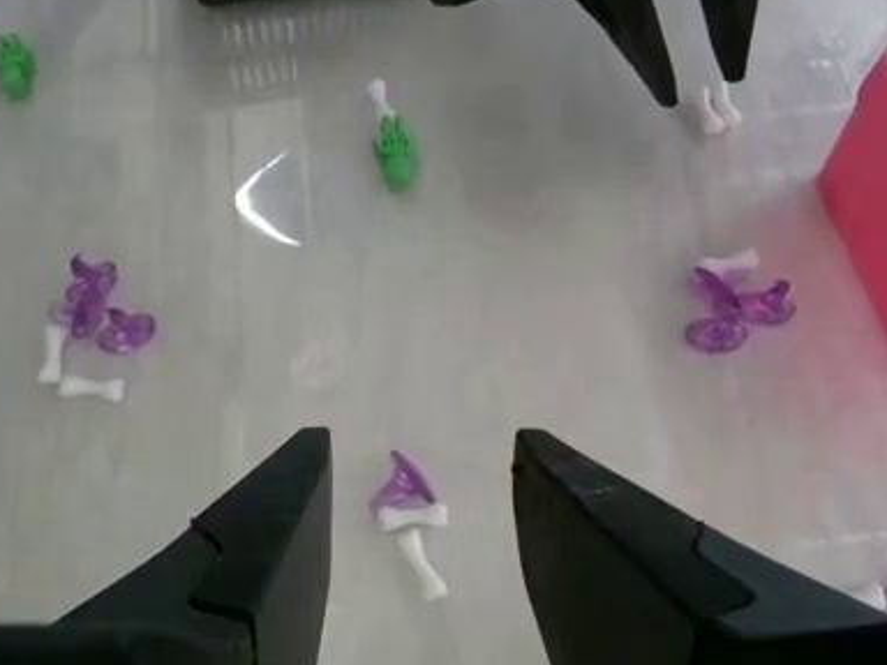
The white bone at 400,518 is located 16.4 centimetres from the end effector's fingertips.
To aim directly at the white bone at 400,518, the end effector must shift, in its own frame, down.
